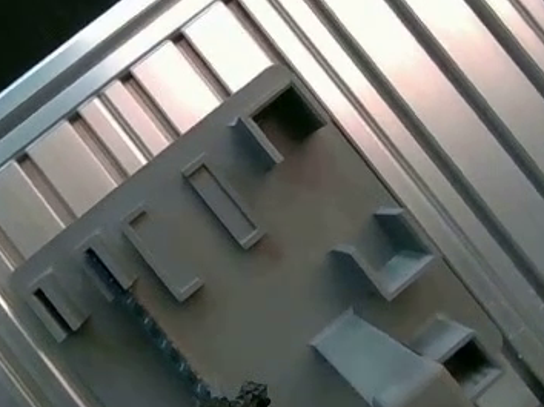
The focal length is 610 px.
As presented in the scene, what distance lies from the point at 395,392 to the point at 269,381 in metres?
0.142

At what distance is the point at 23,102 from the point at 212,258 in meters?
0.148

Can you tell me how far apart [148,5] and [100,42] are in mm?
37

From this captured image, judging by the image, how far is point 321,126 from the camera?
33.9cm

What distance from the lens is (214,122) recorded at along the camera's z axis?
36.1 cm

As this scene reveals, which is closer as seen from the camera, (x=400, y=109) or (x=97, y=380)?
(x=97, y=380)

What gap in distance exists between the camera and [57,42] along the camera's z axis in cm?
111.8

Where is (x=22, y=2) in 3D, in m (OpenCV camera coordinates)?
(-0.483, -0.391, 1.111)

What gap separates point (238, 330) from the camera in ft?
1.187

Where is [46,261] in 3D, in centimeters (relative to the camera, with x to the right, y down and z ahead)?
(-13.2, 3.5, 34.6)

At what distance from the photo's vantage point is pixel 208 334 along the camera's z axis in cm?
35.9

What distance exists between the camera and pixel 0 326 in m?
0.349

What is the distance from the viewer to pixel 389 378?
0.817 ft

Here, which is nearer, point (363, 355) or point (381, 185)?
point (363, 355)

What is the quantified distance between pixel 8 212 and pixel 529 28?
0.337 m

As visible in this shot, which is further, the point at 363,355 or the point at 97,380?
the point at 97,380

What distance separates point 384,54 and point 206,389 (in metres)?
0.226

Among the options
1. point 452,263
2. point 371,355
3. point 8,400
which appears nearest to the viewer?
point 371,355

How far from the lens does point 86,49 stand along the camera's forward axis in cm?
35.6

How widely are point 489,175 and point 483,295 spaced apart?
72mm

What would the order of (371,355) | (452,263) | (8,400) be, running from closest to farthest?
1. (371,355)
2. (8,400)
3. (452,263)

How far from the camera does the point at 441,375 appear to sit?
234 mm

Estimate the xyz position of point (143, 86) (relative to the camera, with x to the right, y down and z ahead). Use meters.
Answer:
(-0.078, -0.071, 0.361)
